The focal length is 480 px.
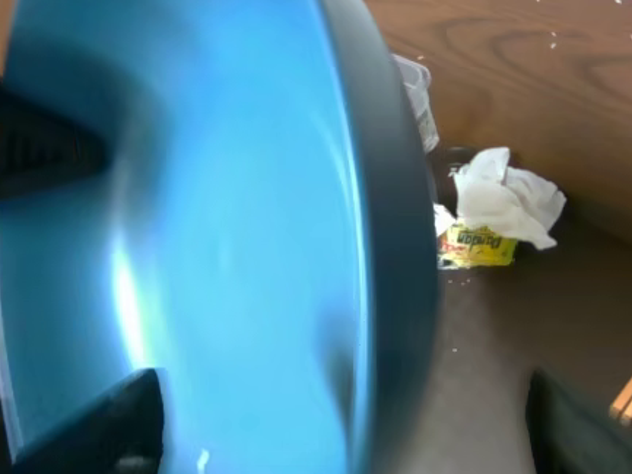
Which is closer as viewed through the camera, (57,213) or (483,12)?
(57,213)

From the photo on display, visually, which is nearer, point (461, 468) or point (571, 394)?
point (571, 394)

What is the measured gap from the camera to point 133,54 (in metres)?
0.169

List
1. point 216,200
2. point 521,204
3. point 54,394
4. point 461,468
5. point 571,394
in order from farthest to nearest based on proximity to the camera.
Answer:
point 521,204, point 461,468, point 54,394, point 216,200, point 571,394

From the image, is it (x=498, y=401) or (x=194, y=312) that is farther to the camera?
(x=498, y=401)

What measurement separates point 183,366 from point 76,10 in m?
0.130

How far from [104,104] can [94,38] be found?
2.6cm

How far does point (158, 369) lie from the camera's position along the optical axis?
0.182 meters

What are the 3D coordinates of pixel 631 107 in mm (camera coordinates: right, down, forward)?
(308, -127, 438)

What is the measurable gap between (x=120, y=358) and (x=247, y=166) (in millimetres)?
99

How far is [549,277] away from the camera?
398mm

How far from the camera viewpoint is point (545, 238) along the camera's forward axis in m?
0.382

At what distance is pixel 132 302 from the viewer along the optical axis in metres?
0.193

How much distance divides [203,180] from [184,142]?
17 mm

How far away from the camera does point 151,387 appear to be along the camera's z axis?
0.092 meters

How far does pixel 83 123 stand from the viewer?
7.69 inches

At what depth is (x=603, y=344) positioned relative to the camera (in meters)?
0.355

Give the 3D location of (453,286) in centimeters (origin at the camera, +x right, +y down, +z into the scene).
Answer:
(12.8, 4.6, 43.4)

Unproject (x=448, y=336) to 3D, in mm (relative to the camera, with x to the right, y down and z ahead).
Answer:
(119, 88, 415)

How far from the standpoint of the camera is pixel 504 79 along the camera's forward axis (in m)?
0.520

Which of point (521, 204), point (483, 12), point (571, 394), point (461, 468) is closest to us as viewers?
point (571, 394)

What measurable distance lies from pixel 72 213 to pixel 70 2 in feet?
0.260

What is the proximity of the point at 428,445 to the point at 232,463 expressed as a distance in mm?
281
